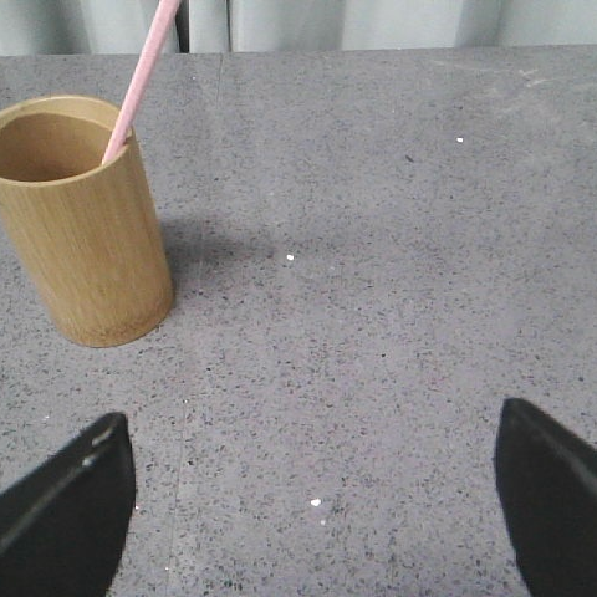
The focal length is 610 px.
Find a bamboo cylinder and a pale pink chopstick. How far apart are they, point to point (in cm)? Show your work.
Bamboo cylinder: at (78, 218), depth ≈ 30.3 cm
Pale pink chopstick: at (124, 121), depth ≈ 29.8 cm
Difference across the image ≈ 5.2 cm
Depth difference = 30.3 - 29.8 = 0.5 cm
Distance = √(difference across the image² + depth difference²) = √(5.2² + 0.5²) = 5.2 cm
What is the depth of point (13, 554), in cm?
7.1
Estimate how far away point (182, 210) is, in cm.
47.0
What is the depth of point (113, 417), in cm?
10.9
